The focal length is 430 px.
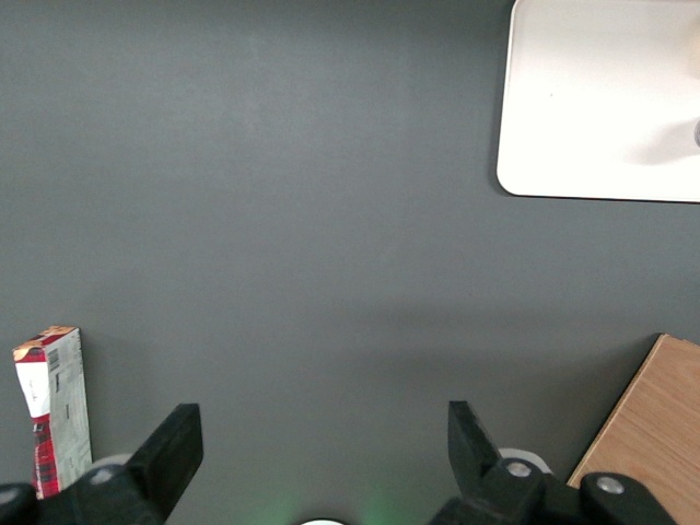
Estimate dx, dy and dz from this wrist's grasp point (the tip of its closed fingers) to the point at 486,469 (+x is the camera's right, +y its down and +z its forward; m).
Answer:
(0.047, 0.000, -0.053)

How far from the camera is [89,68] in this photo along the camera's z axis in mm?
558

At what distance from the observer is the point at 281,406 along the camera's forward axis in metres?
0.657

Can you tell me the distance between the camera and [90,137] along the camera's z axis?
575 millimetres

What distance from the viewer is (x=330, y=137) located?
0.581 meters

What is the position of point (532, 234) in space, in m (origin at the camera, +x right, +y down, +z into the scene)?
(0.259, -0.049, 0.611)

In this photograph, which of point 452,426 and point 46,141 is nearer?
point 452,426

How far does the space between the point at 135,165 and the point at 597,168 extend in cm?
64.5

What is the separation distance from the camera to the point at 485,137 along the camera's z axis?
0.583 m

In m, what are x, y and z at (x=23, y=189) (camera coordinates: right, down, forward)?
(-0.458, -0.109, 0.587)

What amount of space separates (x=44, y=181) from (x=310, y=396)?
488 mm

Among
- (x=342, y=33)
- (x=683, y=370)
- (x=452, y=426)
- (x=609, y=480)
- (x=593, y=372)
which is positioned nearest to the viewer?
(x=609, y=480)

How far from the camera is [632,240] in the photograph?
616 millimetres

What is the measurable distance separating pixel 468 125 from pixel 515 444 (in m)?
0.501

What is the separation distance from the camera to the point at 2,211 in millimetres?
592

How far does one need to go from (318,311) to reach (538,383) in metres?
0.360

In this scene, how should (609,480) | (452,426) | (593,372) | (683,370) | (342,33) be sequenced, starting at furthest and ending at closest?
(593,372)
(683,370)
(342,33)
(452,426)
(609,480)

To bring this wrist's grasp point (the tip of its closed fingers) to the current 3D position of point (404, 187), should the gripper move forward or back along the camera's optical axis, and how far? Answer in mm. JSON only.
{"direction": "forward", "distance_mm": 432}

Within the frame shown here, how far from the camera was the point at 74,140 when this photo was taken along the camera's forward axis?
1.888 feet

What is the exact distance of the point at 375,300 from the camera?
62.7 centimetres

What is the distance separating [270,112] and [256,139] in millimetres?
41

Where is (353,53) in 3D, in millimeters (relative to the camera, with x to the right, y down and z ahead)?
(1, -286, 561)

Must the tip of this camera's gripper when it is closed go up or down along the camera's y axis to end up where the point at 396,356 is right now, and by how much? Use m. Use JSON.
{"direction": "down", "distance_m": 0.081}

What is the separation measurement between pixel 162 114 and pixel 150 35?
0.099 m

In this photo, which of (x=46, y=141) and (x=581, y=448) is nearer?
(x=46, y=141)

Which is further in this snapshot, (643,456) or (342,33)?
(643,456)

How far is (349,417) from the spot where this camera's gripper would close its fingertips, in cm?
53.1
